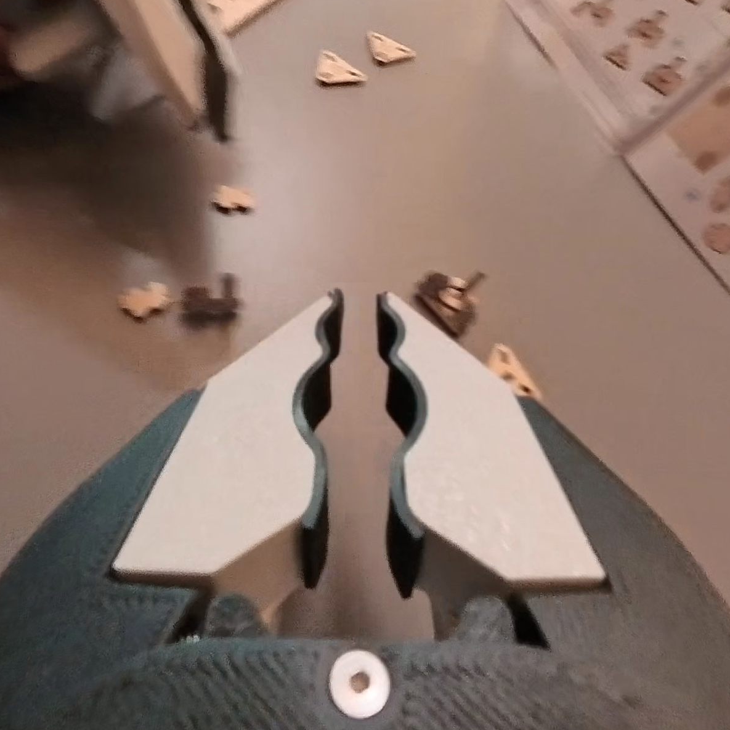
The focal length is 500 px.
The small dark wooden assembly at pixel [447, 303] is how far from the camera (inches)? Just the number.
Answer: 8.6
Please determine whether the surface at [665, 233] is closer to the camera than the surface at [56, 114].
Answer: No
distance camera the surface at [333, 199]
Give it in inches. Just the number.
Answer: 9.6
